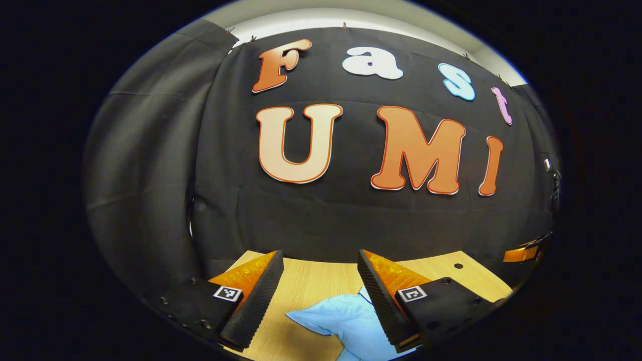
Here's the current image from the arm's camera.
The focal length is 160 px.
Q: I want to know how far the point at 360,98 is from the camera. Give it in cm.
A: 39.4
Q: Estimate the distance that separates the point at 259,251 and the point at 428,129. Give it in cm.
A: 69.2
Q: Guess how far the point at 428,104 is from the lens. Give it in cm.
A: 35.8
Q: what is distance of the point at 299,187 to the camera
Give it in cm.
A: 45.0
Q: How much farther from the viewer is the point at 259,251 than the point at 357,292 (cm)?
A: 15.1
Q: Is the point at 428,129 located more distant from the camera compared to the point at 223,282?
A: yes
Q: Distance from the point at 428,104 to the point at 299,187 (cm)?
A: 50.4
